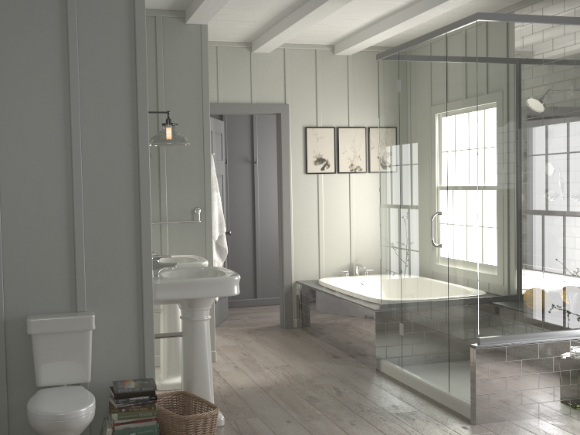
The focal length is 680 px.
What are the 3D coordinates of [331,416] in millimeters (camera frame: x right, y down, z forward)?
(248, 1205, 4190)

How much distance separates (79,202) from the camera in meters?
3.36

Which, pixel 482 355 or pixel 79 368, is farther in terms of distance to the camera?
pixel 482 355

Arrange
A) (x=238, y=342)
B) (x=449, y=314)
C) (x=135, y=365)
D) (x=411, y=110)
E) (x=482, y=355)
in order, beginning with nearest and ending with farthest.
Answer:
1. (x=135, y=365)
2. (x=482, y=355)
3. (x=449, y=314)
4. (x=411, y=110)
5. (x=238, y=342)

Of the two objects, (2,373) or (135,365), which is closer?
(2,373)

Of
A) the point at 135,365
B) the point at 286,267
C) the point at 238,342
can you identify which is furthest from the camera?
the point at 286,267

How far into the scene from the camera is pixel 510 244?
13.6ft

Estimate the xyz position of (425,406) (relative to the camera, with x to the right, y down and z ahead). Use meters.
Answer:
(0.84, 1.19, 4.40)

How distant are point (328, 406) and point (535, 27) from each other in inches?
102

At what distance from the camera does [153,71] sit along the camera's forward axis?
5216mm

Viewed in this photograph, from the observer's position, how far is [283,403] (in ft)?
14.5

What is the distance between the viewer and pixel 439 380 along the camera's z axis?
450cm

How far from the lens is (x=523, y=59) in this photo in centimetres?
412

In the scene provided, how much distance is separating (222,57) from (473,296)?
11.4 ft

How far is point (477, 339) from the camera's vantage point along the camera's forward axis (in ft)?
13.4

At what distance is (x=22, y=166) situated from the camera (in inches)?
129

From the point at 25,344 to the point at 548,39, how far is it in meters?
3.40

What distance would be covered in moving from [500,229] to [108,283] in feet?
7.43

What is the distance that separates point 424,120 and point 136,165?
2026 millimetres

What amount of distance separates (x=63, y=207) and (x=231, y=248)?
459 centimetres

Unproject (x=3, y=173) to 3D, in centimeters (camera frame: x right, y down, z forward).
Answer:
(-141, -22, 324)

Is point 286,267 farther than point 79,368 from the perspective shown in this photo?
Yes

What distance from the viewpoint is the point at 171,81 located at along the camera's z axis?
207 inches
